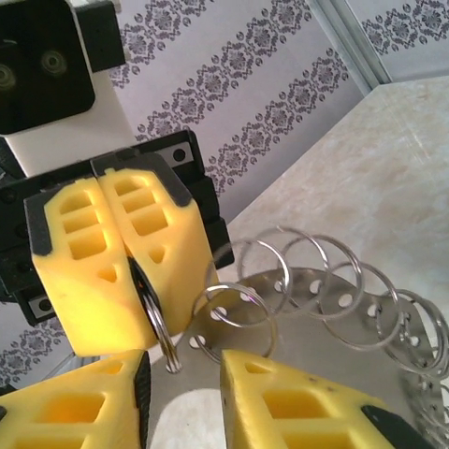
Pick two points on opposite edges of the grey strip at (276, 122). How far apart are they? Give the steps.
Real size: about 6.6 cm
Endpoints: (264, 109), (287, 134)
Size in the image = sqrt((287 - 264)^2 + (134 - 109)^2) = 34 px
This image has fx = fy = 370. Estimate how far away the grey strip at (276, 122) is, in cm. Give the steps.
Depth = focal length * real size / size in the image = 370 * 6.6 / 34 = 71.8 cm
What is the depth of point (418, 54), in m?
0.595
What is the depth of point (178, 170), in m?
0.174
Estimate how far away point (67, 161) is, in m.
0.160
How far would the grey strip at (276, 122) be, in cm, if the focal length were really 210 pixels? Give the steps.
Depth = focal length * real size / size in the image = 210 * 6.6 / 34 = 40.8 cm
